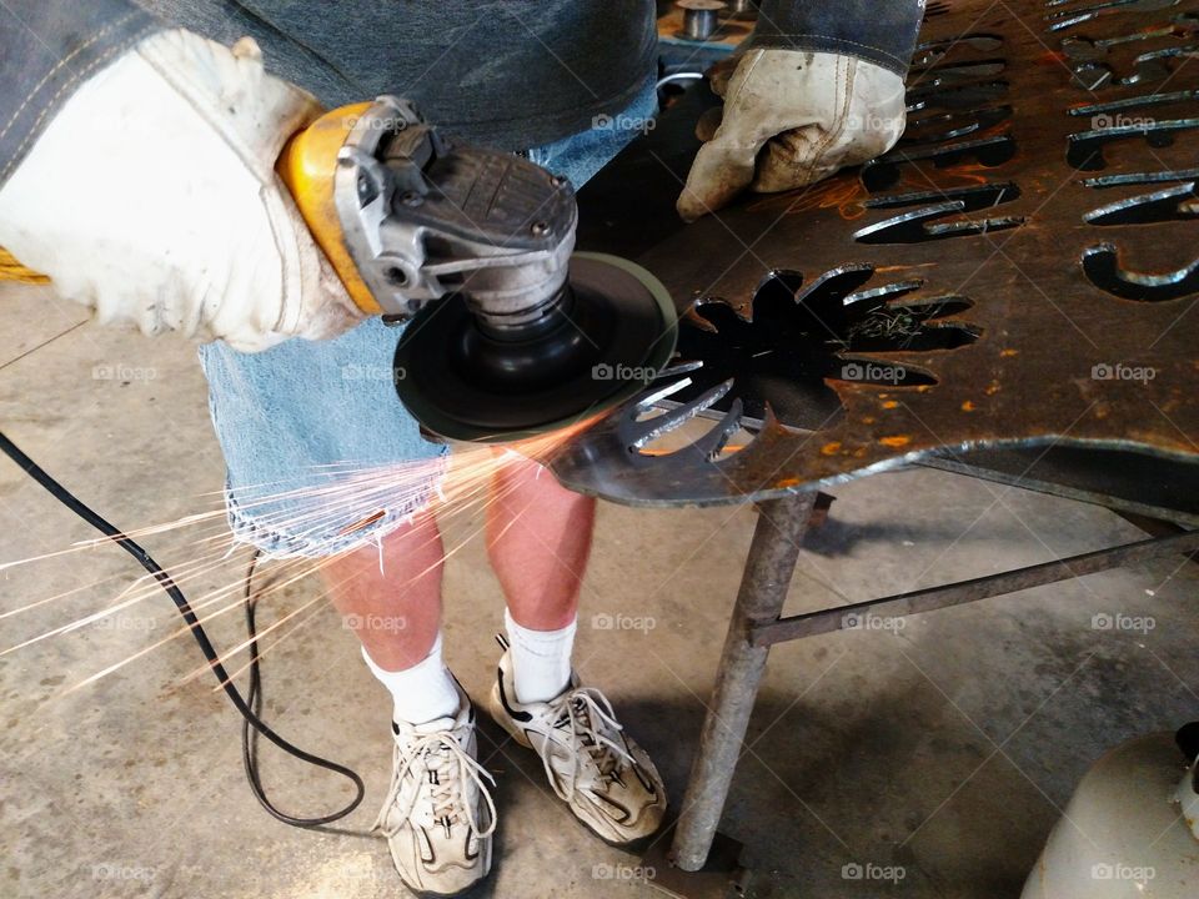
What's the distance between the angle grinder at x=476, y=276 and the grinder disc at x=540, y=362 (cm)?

Approximately 5.2 cm

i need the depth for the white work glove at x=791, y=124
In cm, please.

Approximately 64.0 cm

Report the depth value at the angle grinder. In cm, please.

Approximately 49.9 cm

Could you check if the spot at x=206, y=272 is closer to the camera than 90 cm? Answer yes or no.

Yes

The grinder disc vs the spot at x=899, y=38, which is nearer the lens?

The grinder disc

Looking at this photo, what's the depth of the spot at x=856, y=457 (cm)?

Approximately 50.5 cm

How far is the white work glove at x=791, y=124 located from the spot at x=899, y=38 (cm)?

Approximately 7.4 cm

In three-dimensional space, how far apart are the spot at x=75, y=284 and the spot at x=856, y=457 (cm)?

Approximately 32.9 cm

